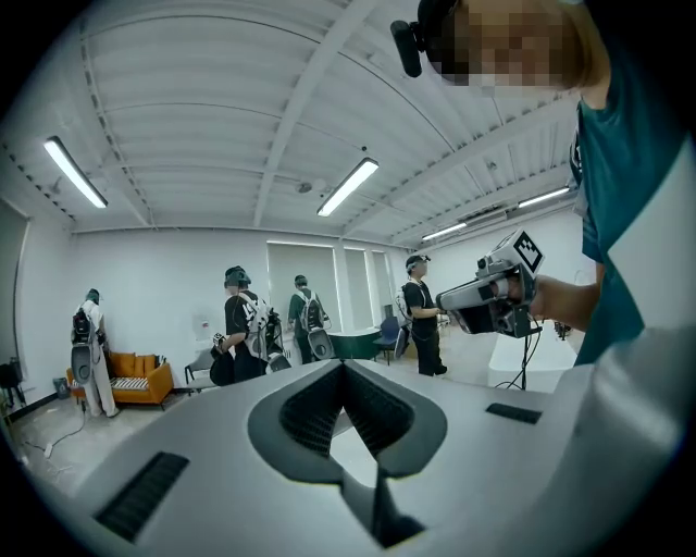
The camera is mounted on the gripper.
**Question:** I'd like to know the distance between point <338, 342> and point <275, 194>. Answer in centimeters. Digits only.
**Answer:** 288.7

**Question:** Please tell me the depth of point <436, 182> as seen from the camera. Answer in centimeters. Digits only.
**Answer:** 233.5

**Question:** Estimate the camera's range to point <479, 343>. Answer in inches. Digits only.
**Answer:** 112.4

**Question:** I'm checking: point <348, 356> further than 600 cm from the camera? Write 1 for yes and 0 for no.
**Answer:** 0

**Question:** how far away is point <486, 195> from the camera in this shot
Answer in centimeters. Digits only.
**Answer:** 261.3

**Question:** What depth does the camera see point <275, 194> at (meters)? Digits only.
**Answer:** 2.229

